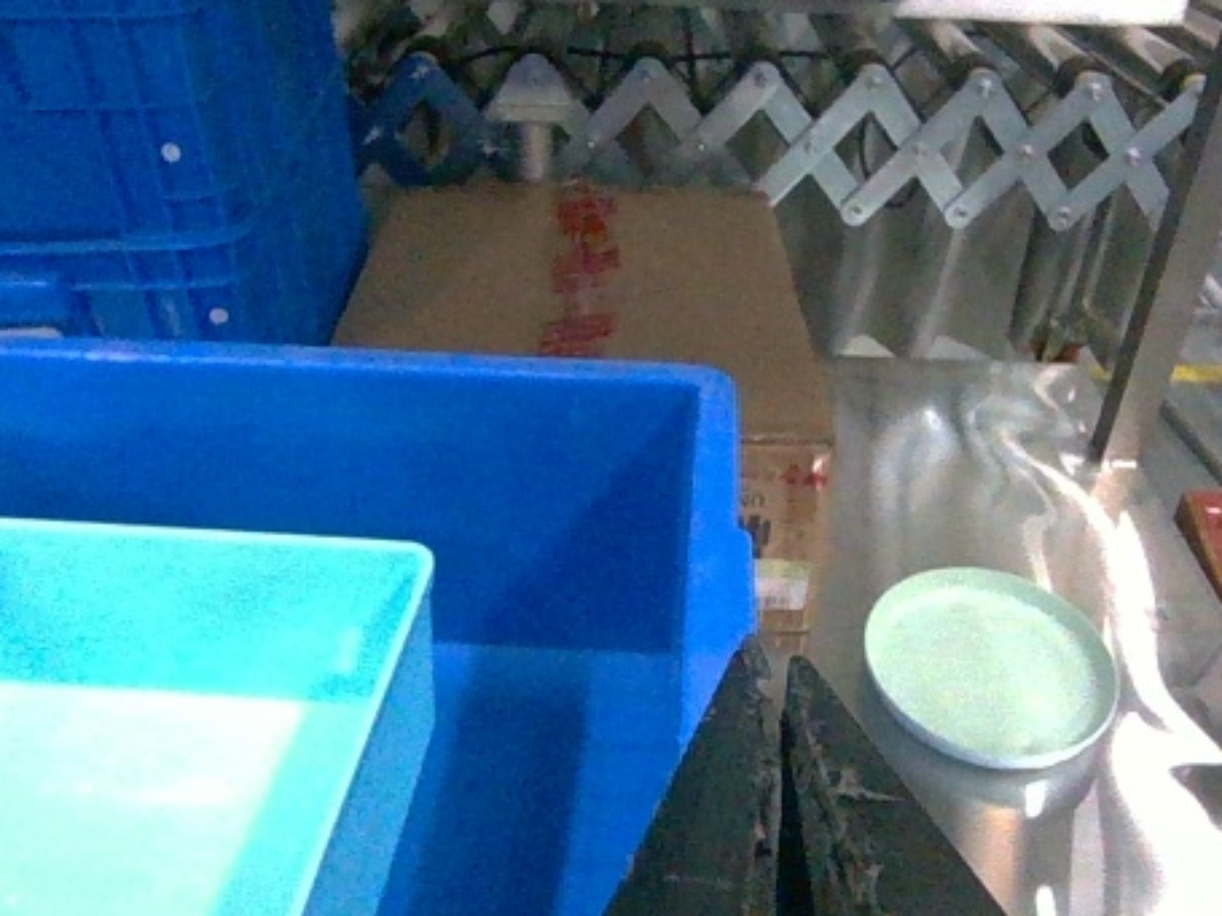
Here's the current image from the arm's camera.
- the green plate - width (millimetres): 185
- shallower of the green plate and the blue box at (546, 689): blue box
